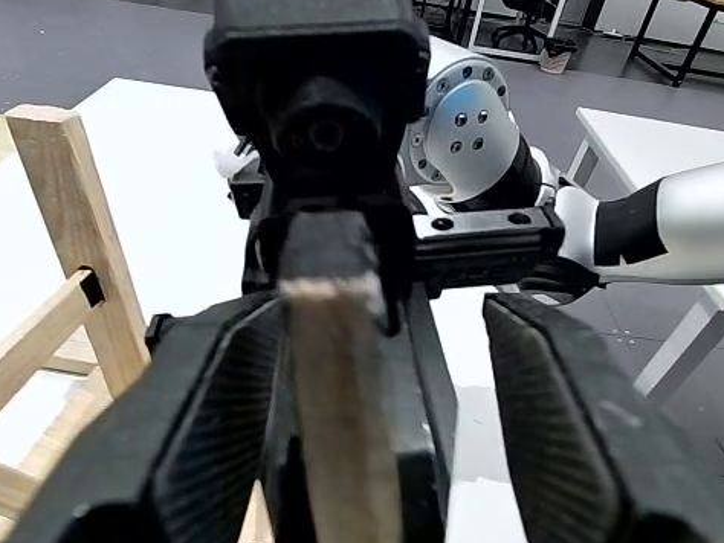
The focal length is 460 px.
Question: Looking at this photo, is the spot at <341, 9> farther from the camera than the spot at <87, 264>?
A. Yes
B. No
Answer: B

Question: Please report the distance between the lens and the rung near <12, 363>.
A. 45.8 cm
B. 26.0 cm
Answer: B

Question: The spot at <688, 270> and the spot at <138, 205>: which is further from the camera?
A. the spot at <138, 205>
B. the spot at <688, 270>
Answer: A

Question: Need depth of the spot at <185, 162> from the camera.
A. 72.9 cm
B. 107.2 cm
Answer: A

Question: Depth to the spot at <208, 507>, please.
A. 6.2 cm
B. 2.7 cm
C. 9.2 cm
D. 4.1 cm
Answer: A

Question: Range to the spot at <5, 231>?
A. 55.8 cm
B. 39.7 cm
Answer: A

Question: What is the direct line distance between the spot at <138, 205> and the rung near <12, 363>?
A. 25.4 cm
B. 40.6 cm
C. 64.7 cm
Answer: B

